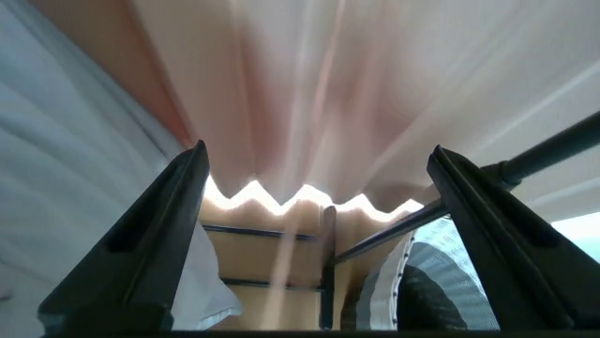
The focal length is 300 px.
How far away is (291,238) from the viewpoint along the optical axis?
1.006 meters

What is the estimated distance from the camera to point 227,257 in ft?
3.154

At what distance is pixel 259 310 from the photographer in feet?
3.062

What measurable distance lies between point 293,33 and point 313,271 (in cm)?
75.4

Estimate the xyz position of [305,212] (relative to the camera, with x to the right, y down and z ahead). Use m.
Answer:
(0.024, 0.147, 1.037)

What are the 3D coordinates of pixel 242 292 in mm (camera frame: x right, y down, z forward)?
(-172, 380, 937)

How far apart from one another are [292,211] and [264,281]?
23.8 centimetres

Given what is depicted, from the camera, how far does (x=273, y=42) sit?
19.20 inches

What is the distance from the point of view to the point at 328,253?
1009 mm

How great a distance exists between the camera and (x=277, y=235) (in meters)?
1.004

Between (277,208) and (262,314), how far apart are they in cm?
32.8

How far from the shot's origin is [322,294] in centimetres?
97.3

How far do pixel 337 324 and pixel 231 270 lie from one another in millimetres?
374

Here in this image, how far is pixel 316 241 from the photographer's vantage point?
1.016m

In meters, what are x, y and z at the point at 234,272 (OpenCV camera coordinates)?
(-0.198, 0.324, 0.952)

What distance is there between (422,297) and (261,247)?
1.699 feet

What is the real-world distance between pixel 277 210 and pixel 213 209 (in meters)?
0.209

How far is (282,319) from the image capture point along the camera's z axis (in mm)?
936
